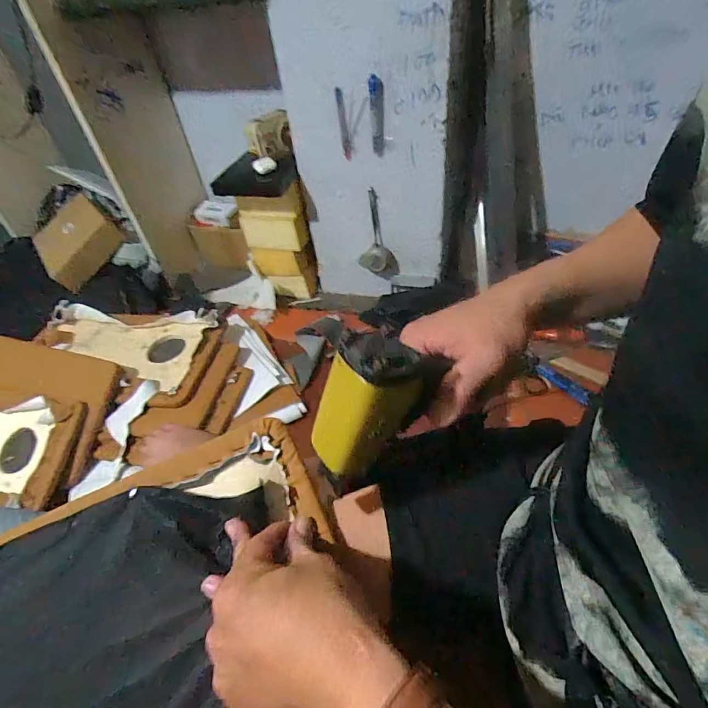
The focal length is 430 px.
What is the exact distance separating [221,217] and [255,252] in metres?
0.236

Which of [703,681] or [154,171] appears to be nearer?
[703,681]

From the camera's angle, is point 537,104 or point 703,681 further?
point 537,104

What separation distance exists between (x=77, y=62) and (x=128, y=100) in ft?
0.425

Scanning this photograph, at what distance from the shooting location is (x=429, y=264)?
3.419ft

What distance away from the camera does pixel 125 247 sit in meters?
1.171

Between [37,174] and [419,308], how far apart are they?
3.807 feet

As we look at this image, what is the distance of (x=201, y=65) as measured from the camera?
1006mm

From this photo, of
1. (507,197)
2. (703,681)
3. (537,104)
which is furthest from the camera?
(507,197)

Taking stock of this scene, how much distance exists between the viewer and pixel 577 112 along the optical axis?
3.097ft

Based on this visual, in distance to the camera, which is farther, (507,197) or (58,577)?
(507,197)

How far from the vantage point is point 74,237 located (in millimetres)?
1164

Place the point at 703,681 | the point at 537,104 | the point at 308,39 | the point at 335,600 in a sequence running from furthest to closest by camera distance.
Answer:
the point at 537,104 > the point at 308,39 > the point at 335,600 > the point at 703,681

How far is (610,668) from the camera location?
0.749 feet

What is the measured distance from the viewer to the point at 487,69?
857mm

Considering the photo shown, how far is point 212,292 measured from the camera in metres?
1.224

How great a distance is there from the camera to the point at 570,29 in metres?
0.849

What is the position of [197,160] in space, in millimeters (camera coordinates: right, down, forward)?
(-467, -578, 1288)

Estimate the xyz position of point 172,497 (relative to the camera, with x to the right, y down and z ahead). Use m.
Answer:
(-0.149, 0.118, 0.354)

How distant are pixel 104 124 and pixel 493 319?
1.168m

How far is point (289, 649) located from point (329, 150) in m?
0.899

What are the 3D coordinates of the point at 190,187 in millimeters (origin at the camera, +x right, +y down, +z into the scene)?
(-505, -516, 1335)

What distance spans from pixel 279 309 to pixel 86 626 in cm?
86.4
